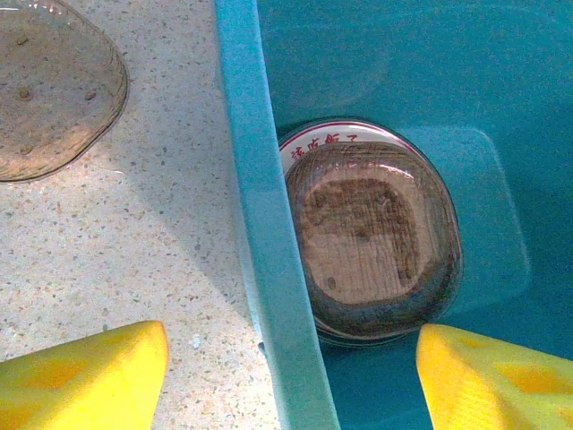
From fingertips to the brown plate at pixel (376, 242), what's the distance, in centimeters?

19.0 cm.

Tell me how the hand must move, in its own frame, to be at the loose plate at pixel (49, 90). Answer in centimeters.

18.9 cm to the left; 3.7 cm up; 21.2 cm forward.

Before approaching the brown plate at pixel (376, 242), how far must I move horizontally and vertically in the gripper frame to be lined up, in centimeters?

6.5 cm to the right; 6.9 cm down.

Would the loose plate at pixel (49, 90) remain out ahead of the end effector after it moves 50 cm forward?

No.

